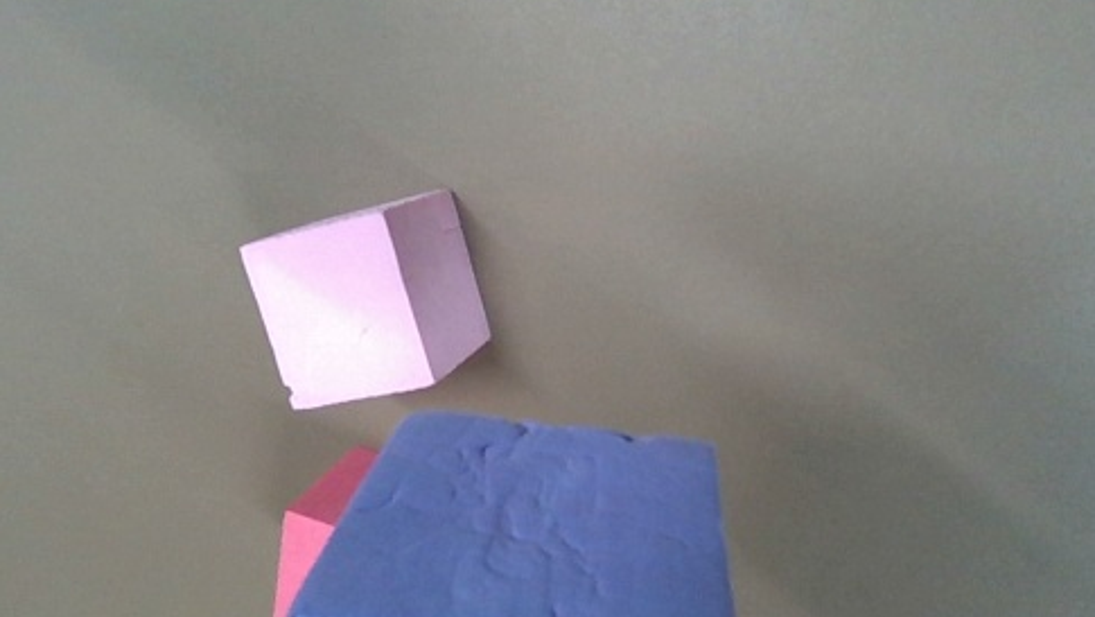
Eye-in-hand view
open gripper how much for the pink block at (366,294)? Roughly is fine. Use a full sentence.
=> The pink block at (366,294) measures 79 millimetres across.
